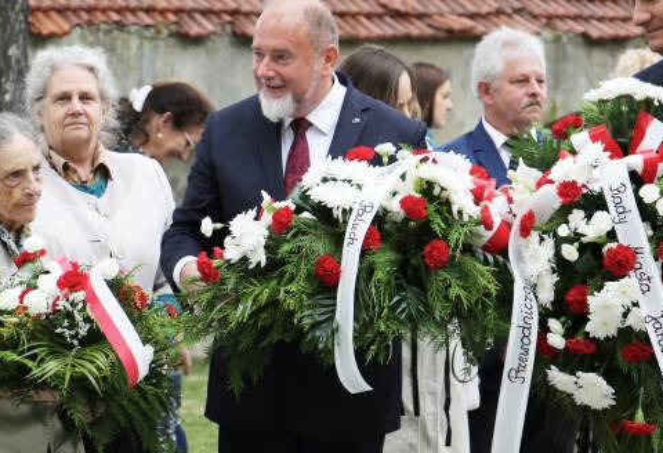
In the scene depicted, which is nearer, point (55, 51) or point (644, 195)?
point (644, 195)

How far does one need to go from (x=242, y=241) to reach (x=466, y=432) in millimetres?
3039

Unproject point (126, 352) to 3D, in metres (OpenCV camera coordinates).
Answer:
(-0.64, 0.39, 9.91)

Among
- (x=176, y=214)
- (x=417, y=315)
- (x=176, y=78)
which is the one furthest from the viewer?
(x=176, y=78)

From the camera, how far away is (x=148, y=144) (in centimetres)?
1508

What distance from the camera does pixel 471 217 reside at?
962 centimetres

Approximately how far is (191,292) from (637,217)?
1.39 meters

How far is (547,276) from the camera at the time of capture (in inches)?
379

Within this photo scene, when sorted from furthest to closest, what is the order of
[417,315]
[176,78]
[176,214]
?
1. [176,78]
2. [176,214]
3. [417,315]

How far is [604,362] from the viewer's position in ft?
31.8

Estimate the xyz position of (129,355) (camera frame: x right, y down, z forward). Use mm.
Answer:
(-628, 401, 9903)

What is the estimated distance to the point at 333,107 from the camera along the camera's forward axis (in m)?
10.8

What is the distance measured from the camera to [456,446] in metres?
12.2

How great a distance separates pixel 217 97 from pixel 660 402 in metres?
16.0

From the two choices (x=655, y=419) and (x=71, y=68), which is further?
(x=71, y=68)

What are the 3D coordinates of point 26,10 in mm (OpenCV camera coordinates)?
(-1540, -1093, 16141)

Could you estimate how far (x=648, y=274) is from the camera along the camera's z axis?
31.0ft

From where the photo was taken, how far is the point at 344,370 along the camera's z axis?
30.6 ft

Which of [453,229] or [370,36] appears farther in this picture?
[370,36]

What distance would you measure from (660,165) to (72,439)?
90.3 inches

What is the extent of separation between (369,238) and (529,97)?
3785 millimetres

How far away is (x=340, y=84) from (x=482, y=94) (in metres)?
2.36

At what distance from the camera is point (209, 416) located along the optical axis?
10511mm
